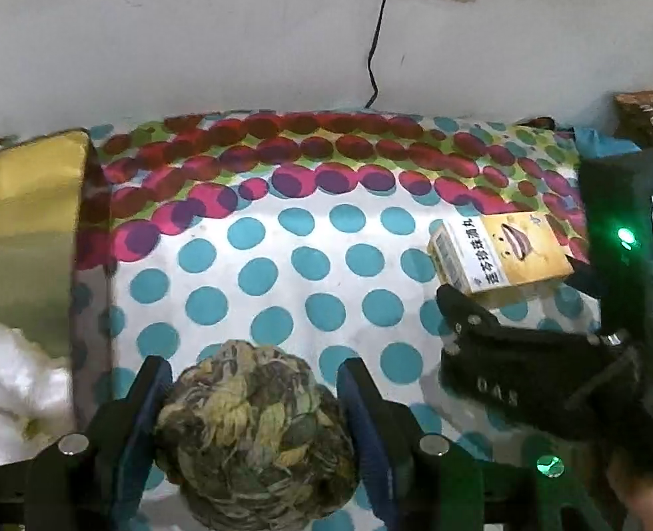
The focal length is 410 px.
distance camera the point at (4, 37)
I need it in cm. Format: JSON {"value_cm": 21.0}
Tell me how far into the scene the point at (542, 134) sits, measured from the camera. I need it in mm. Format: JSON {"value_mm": 362}
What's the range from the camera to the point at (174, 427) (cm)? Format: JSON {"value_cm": 8.4}
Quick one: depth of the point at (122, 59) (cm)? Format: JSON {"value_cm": 26.1}
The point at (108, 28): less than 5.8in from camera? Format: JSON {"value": false}
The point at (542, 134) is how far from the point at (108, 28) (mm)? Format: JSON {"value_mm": 405}
